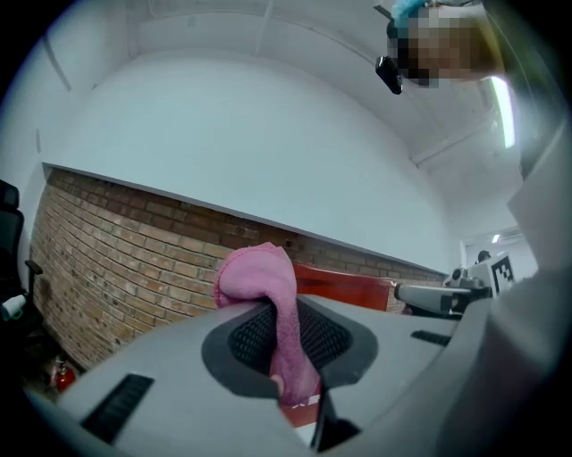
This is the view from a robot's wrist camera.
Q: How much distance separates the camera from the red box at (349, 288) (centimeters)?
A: It's 29.2 cm away.
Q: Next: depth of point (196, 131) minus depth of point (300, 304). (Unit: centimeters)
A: 36.5 cm more distance.
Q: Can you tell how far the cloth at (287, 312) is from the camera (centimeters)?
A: Around 9.6 cm.
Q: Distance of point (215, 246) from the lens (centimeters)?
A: Looks like 56.2 cm.
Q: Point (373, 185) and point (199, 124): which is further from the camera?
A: Point (373, 185) sits farther back.
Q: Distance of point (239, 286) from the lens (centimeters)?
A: 9.6 cm from the camera.
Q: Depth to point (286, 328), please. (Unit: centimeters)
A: Its depth is about 9.5 cm.
